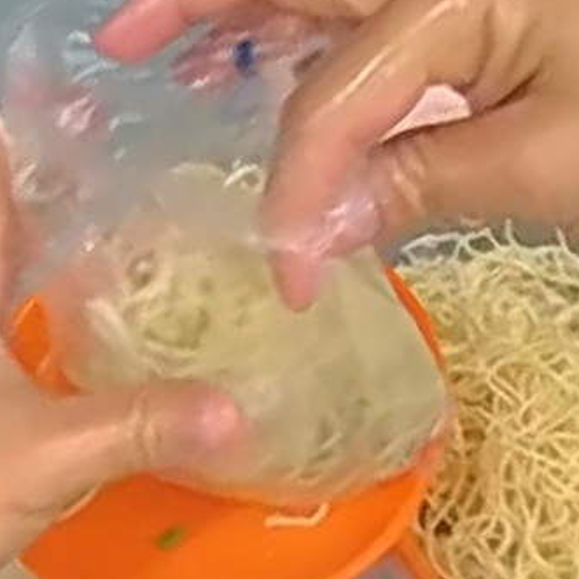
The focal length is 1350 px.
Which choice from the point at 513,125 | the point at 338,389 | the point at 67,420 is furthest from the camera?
the point at 338,389

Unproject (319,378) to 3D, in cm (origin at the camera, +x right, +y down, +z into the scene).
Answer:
(0.8, 2.5, 38.3)

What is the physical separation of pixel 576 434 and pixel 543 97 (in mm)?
286

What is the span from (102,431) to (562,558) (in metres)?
0.278

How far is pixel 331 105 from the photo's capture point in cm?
28.7

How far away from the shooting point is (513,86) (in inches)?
11.30

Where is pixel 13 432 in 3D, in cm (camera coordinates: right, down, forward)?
(-6.8, 3.5, 33.6)

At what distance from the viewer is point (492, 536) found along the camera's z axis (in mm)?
563

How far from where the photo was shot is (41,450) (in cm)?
33.1

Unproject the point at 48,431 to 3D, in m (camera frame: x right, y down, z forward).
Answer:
(-0.059, 0.034, 0.334)

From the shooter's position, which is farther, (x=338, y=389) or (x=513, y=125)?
(x=338, y=389)

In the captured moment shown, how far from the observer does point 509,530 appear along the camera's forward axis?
54.9cm

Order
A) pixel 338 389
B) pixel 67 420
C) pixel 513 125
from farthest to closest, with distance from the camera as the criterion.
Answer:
pixel 338 389, pixel 67 420, pixel 513 125

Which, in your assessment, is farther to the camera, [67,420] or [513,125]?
[67,420]

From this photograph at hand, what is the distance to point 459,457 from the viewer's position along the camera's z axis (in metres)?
0.587

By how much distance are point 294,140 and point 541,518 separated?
0.306m

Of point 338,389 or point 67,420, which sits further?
point 338,389

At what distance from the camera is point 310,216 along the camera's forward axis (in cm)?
29.1

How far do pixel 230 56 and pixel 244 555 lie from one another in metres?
0.173

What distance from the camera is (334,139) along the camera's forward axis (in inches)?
11.33

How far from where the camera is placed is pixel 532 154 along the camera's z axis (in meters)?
0.289

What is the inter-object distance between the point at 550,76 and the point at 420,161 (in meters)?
0.037
